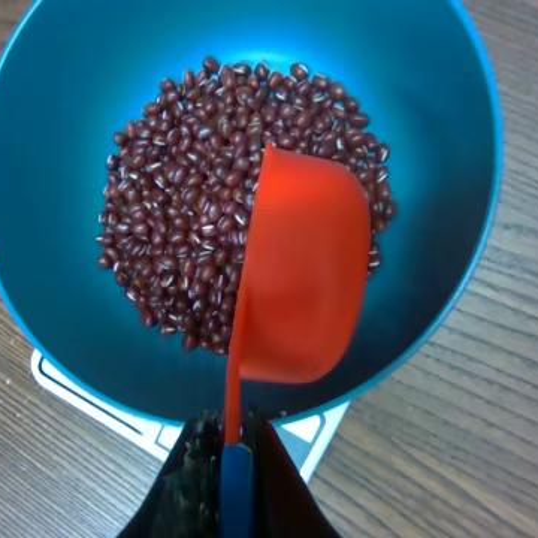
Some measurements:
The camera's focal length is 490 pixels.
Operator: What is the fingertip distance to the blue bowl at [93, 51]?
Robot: Roughly 16.1 cm.
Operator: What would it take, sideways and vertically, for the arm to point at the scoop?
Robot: Shift 1.5 cm to the right and 3.3 cm up.
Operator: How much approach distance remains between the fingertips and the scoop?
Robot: 3.0 cm in the pointing direction.
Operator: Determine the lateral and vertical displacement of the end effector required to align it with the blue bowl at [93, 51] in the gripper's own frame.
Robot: The alignment correction needed for the blue bowl at [93, 51] in the gripper's own frame is 5.9 cm to the left and 6.9 cm up.
